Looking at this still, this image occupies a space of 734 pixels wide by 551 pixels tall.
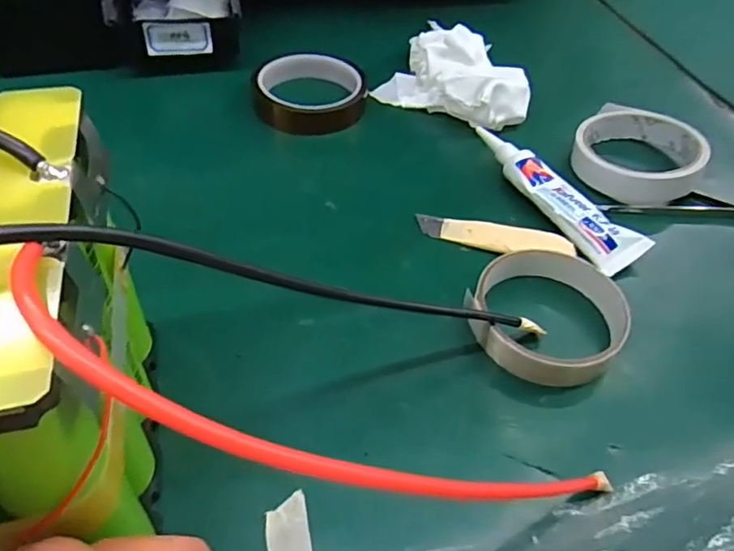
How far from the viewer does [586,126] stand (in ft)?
1.456

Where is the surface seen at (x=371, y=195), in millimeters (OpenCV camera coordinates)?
(3, -56, 415)

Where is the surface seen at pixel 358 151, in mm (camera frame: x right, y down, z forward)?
(-7, -96, 458)

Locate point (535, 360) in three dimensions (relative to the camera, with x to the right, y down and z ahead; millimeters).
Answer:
(85, 43, 299)

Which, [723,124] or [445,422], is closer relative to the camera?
[445,422]

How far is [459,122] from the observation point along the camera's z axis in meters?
0.473

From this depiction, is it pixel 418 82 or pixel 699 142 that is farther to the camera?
pixel 418 82

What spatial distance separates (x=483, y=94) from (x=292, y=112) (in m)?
0.148

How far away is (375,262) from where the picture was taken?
360 millimetres

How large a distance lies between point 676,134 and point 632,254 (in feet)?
0.440

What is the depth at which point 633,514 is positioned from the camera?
0.250 meters

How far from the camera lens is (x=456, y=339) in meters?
0.332

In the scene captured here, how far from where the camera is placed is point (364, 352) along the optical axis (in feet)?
1.056

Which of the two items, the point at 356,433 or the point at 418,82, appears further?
the point at 418,82

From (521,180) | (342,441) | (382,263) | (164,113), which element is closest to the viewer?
(342,441)

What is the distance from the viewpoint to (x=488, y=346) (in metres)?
0.320

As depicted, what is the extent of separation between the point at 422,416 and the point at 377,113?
10.79 inches

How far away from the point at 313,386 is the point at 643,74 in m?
0.442

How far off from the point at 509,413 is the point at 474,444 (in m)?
0.027

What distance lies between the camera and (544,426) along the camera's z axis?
29.9 centimetres

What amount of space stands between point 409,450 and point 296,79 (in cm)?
32.3

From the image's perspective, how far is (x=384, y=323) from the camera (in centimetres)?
33.6

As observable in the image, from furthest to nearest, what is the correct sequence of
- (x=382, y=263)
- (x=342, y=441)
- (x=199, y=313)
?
(x=382, y=263) > (x=199, y=313) > (x=342, y=441)
